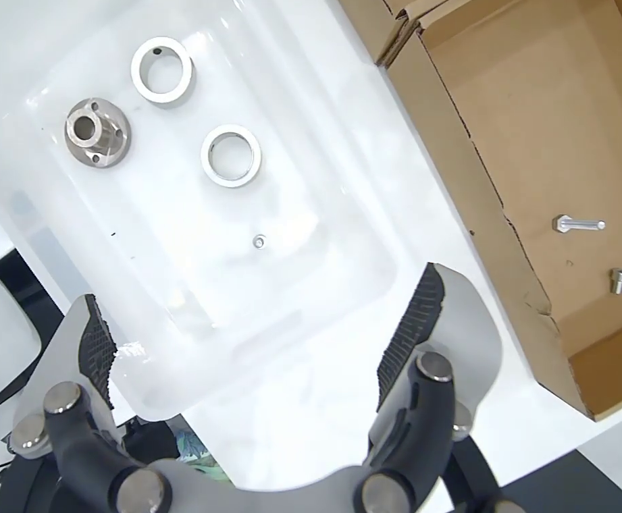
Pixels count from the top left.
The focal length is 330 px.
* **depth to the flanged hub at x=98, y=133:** 9 inches
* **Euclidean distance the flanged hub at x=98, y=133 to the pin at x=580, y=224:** 16 inches
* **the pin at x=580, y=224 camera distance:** 12 inches
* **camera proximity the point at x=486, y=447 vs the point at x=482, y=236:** the point at x=482, y=236
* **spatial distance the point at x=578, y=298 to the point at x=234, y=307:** 12 inches
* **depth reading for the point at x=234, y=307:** 11 inches
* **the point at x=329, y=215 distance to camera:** 11 inches
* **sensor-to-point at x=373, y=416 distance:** 12 inches
